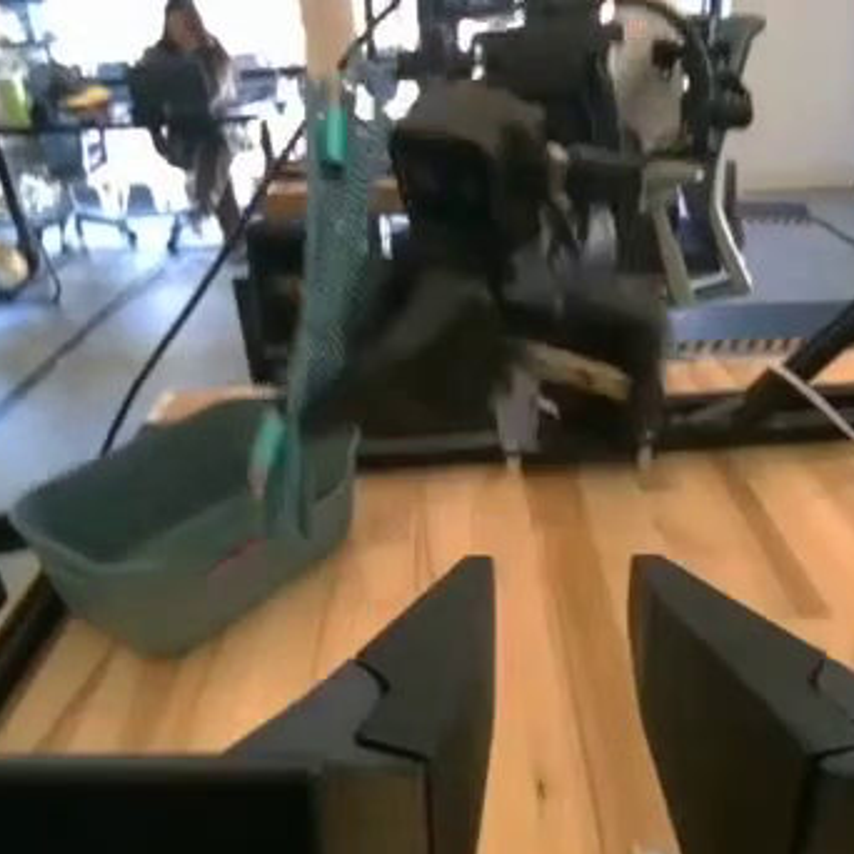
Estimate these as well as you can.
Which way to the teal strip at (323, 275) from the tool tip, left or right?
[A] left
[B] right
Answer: A
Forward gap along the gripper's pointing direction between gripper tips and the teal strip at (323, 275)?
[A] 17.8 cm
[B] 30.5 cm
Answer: A
